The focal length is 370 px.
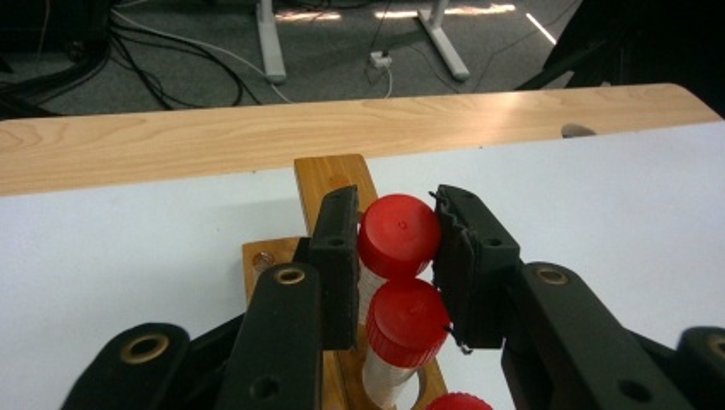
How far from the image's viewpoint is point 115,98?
1.16 meters

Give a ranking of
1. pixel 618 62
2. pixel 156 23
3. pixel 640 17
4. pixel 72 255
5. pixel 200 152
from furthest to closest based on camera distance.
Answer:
1. pixel 156 23
2. pixel 618 62
3. pixel 640 17
4. pixel 200 152
5. pixel 72 255

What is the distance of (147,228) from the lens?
0.24 metres

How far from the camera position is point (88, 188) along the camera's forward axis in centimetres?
24.6

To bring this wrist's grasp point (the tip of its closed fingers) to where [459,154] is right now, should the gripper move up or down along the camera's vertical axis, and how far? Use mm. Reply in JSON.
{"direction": "up", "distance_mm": 53}

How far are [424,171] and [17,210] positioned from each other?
278 mm

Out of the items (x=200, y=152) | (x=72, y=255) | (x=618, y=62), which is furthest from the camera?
(x=618, y=62)

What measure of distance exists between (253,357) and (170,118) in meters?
0.33

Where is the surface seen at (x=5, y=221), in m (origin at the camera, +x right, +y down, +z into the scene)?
(-0.216, 0.009, 0.224)

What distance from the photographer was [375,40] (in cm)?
157.2

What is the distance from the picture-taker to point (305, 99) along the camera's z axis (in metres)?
1.28

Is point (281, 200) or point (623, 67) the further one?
point (623, 67)

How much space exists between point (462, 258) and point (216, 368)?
5.1 centimetres

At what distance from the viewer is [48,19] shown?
104.5cm

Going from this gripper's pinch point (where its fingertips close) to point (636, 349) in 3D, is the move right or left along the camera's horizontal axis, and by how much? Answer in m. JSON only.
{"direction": "right", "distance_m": 0.029}

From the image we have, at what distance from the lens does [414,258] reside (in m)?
0.09

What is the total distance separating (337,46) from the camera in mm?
1499

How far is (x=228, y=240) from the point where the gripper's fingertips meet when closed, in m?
0.16

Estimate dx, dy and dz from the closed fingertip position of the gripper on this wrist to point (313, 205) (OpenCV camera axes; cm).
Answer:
(-3.1, -0.7, 5.1)

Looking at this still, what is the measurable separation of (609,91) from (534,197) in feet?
0.92

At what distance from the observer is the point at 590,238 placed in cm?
29.4

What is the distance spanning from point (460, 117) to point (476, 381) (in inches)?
10.54

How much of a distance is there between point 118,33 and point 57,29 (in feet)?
0.91

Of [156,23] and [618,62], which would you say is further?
[156,23]

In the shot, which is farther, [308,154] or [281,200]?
[308,154]

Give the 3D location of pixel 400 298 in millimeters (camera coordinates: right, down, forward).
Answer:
(8, 20, 82)

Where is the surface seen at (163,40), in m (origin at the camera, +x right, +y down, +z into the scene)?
(-0.732, -0.609, 1.354)
